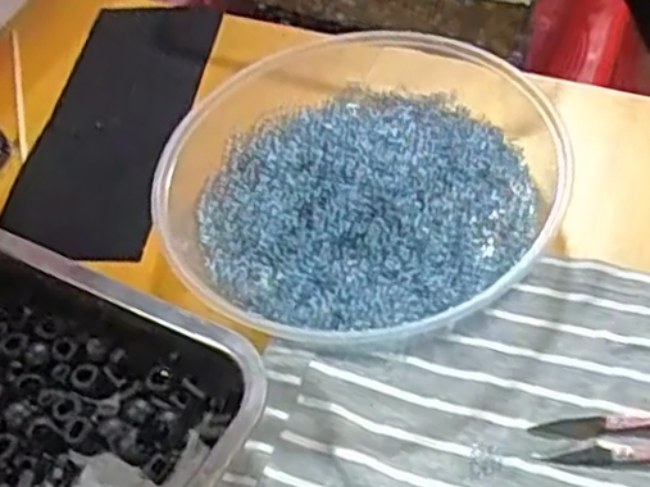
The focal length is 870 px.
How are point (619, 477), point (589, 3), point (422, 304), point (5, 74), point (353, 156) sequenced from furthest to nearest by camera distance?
point (589, 3) > point (5, 74) > point (353, 156) > point (422, 304) > point (619, 477)

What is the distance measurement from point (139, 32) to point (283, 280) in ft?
0.930

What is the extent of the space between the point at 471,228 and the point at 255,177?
0.134 metres

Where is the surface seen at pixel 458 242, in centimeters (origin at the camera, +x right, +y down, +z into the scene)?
(7.3, 0.0, 47.6)

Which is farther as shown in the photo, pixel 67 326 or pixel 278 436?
pixel 67 326

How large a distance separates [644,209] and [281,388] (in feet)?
0.846

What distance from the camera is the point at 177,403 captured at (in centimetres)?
44.1

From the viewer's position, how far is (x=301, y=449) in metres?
0.426

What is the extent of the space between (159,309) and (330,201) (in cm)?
11.4

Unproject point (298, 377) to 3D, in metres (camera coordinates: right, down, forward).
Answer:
(-0.014, 0.068, 0.443)

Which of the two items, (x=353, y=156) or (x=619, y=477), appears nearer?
(x=619, y=477)

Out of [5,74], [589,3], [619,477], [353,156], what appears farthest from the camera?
[589,3]

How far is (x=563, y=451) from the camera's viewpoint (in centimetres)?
40.4

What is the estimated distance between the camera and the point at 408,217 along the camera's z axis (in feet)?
1.587

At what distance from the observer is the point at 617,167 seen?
1.750 feet

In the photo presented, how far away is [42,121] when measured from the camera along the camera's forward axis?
0.608m

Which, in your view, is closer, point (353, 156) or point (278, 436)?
point (278, 436)

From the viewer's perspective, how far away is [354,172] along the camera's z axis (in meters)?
0.500

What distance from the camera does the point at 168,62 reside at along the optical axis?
0.630 m

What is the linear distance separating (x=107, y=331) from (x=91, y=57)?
0.260m

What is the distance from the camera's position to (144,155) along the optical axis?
1.875 feet

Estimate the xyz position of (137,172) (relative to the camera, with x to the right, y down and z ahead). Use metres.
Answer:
(-0.120, -0.046, 0.566)

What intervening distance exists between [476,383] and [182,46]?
0.348 meters
